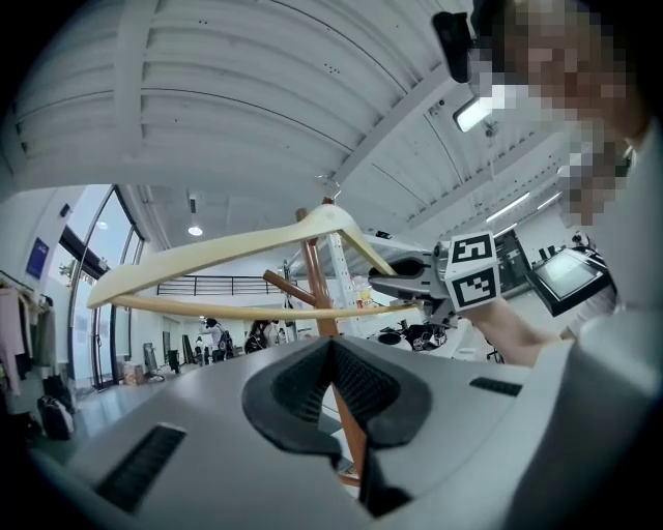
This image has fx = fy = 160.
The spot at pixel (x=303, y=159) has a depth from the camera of 1387 mm.
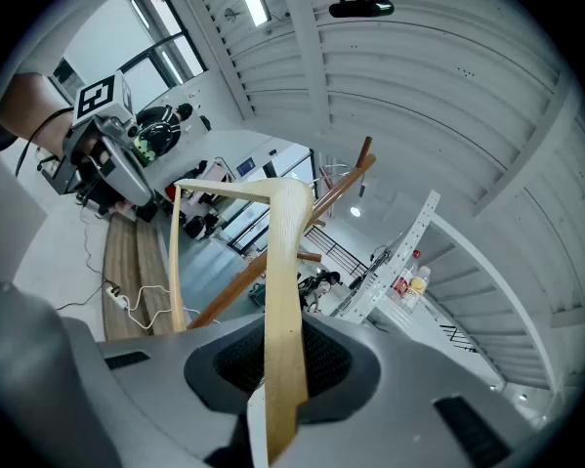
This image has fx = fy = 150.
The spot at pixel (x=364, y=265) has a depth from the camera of 5621 mm.
